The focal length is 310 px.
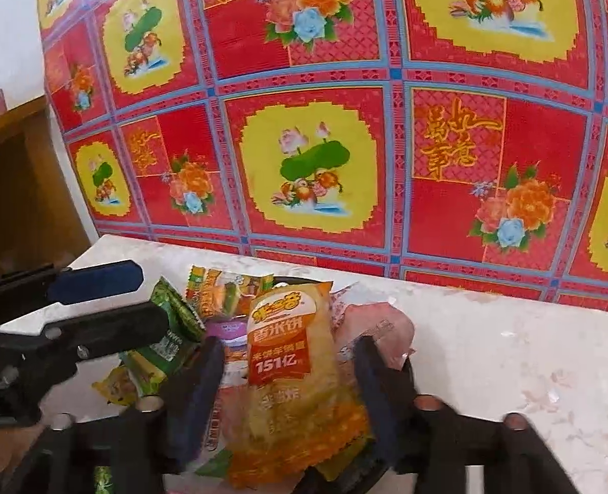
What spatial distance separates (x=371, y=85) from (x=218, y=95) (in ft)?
0.408

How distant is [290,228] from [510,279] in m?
0.199

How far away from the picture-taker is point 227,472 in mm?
91

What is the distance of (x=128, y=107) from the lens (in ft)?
0.886

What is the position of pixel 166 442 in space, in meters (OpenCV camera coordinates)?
(-0.034, 0.049, 0.062)

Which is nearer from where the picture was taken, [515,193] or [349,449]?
[349,449]

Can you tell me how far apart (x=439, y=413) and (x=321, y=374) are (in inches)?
1.95

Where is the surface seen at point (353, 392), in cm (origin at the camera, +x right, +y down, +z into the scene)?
(1.9, 5.3, 10.5)

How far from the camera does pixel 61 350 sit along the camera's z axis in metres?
0.082

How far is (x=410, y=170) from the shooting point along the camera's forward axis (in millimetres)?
212

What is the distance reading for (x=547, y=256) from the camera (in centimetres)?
19.6

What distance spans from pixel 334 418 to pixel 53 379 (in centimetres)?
10.0

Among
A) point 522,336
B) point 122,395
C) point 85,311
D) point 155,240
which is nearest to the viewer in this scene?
point 122,395

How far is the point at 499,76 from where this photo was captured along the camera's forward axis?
149 mm

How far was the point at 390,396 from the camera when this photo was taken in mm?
81

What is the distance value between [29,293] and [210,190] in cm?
19.7

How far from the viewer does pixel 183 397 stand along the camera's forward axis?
0.252 ft

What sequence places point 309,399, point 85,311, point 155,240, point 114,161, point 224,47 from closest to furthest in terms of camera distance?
1. point 309,399
2. point 224,47
3. point 85,311
4. point 114,161
5. point 155,240

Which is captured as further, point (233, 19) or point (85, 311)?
point (85, 311)

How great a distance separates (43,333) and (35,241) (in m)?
0.597

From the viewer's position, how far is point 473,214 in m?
0.209

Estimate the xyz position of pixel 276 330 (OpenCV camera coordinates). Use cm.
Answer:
(-1.2, 3.6, 13.2)

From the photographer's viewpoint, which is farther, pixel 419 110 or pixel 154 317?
pixel 419 110
